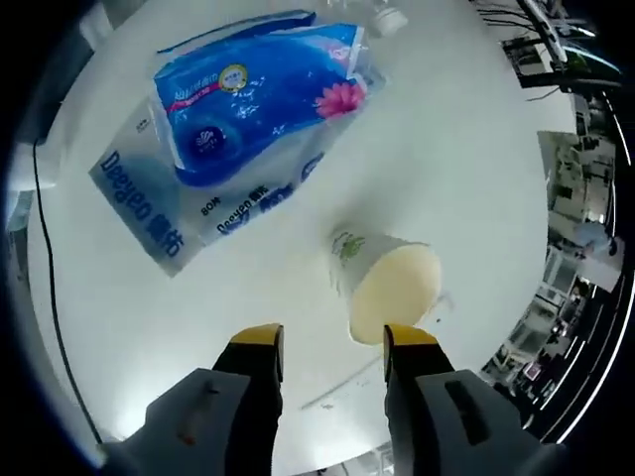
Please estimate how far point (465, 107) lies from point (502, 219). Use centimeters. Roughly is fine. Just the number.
19
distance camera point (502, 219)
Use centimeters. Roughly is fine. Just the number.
26
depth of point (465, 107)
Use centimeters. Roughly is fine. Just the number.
19
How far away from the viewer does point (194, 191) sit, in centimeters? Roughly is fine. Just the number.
11
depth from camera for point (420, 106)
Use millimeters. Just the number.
172
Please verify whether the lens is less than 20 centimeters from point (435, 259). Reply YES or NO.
YES
